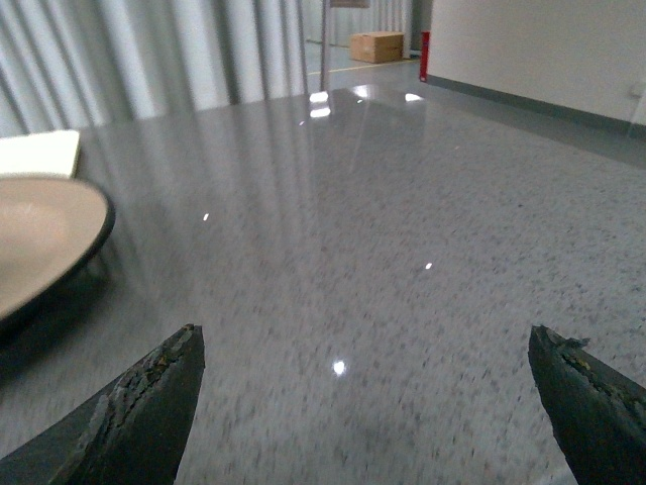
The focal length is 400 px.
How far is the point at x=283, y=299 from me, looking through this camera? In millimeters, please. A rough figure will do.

245 mm

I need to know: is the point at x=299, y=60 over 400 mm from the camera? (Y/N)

Y

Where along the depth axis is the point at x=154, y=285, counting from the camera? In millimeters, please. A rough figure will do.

263 mm

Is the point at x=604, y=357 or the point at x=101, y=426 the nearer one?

the point at x=101, y=426

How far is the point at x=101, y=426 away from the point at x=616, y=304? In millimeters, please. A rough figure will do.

259 mm

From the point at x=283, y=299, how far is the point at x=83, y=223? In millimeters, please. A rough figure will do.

133 mm

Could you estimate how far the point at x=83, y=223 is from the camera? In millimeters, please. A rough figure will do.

247 mm

